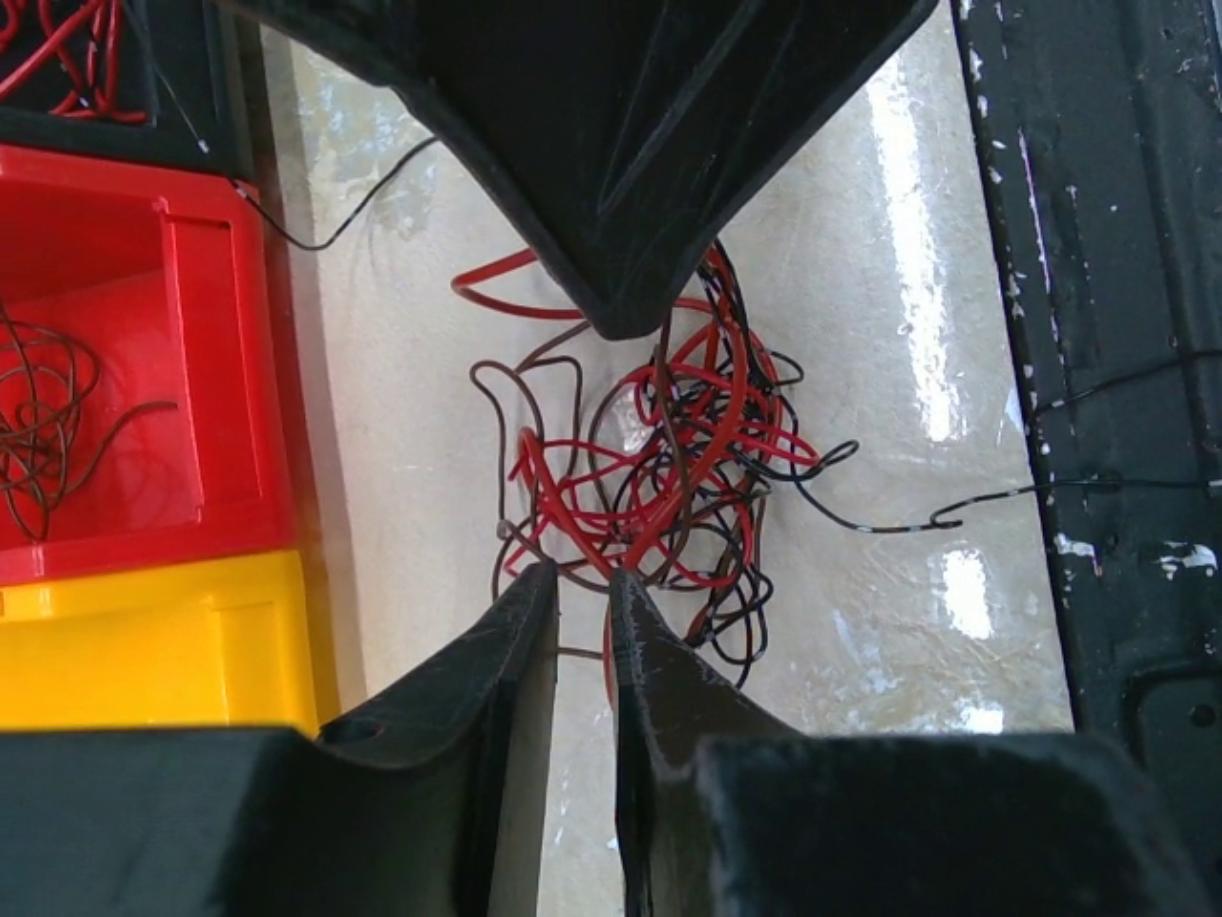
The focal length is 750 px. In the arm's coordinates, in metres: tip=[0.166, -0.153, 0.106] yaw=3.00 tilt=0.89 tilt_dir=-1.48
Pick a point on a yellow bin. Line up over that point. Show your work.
Yellow bin: pixel (188, 644)
Going straight down, the gripper lands at: (666, 549)
Offset right in the picture ≈ -0.184 m
Offset up in the picture ≈ -0.041 m
Picture right, in the arm's axes = (cos(yaw), sin(yaw)) = (cos(3.00), sin(3.00)) = (-0.990, 0.141)
Picture up, in the arm's axes = (-sin(yaw), cos(yaw)) = (-0.141, -0.990)
Move = offset right * picture right + offset up * picture up = -0.184 * (-0.990, 0.141) + (-0.041) * (-0.141, -0.990) = (0.188, 0.015) m
New position = tip + move = (0.166, -0.153) + (0.188, 0.015) = (0.354, -0.138) m
Distance to move = sqrt(0.188^2 + 0.015^2) = 0.189 m
Already lined up (within 0.02 m)? 0.189 >= 0.02, so no
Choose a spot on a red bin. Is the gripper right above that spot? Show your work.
Red bin: pixel (134, 258)
Going straight down, the gripper lands at: (666, 549)
Offset right in the picture ≈ -0.191 m
Offset up in the picture ≈ 0.100 m
Picture right, in the arm's axes = (cos(yaw), sin(yaw)) = (cos(3.00), sin(3.00)) = (-0.990, 0.141)
Picture up, in the arm's axes = (-sin(yaw), cos(yaw)) = (-0.141, -0.990)
Move = offset right * picture right + offset up * picture up = -0.191 * (-0.990, 0.141) + 0.100 * (-0.141, -0.990) = (0.175, -0.126) m
New position = tip + move = (0.166, -0.153) + (0.175, -0.126) = (0.341, -0.279) m
Distance to move = sqrt(0.175^2 + (-0.126)^2) = 0.216 m
Lined up (within 0.02 m)? 0.216 >= 0.02, so no
